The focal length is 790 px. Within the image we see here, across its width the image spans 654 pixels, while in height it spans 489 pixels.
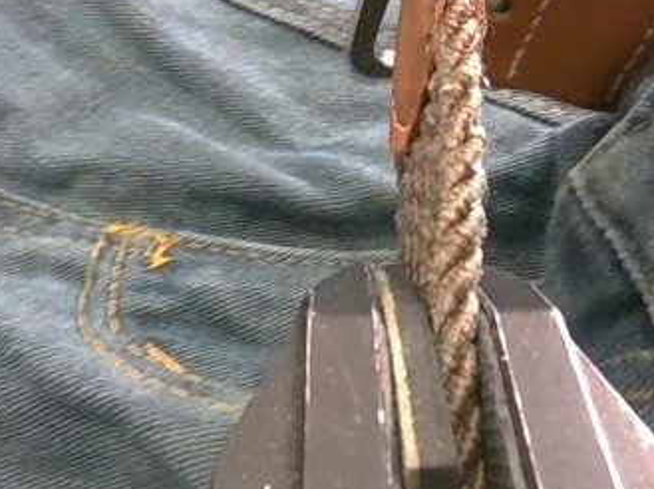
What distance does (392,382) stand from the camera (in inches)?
2.56

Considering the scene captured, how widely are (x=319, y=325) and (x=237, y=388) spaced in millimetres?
78

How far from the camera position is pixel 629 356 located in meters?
0.113

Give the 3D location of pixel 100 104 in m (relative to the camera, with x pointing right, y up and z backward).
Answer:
(-0.053, 0.032, -0.185)

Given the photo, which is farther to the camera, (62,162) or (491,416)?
(62,162)

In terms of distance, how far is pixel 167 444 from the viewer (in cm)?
13.9

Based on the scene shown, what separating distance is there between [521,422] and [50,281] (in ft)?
0.400

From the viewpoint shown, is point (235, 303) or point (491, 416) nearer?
point (491, 416)

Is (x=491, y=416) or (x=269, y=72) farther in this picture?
(x=269, y=72)

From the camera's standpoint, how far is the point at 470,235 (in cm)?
7.2

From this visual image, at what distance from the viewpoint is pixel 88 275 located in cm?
16.0

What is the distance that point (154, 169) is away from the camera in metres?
0.173

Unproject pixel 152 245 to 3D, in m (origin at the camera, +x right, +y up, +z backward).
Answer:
(-0.036, 0.000, -0.164)

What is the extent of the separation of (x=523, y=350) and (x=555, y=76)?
81 mm

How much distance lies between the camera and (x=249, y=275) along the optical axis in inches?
6.21

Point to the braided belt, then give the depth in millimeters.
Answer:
(442, 201), 74 millimeters

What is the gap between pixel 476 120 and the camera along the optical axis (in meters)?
0.076

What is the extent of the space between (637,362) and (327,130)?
93 millimetres
